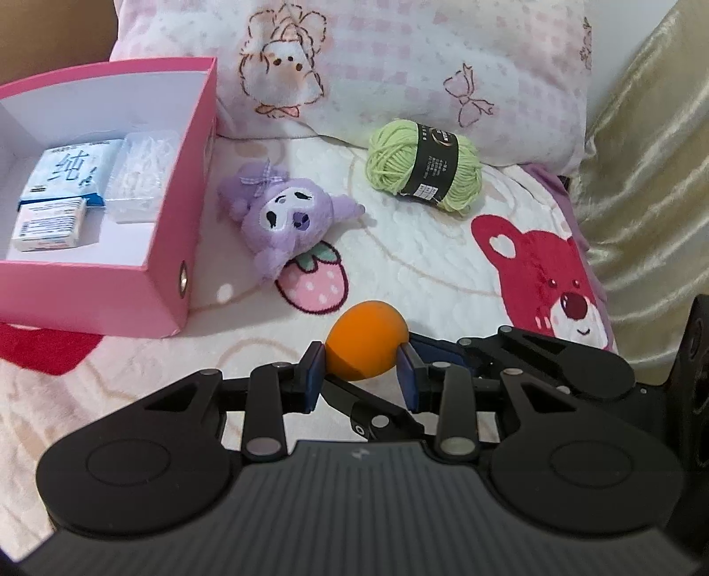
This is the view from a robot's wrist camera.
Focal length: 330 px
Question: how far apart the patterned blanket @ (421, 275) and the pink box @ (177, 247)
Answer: 0.204 metres

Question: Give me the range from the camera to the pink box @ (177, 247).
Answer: 0.179 metres

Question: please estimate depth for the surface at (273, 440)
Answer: 0.061 metres

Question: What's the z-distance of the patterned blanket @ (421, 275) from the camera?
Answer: 0.296 metres

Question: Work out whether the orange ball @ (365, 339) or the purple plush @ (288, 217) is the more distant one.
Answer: the purple plush

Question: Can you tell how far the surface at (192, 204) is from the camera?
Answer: 0.213 metres

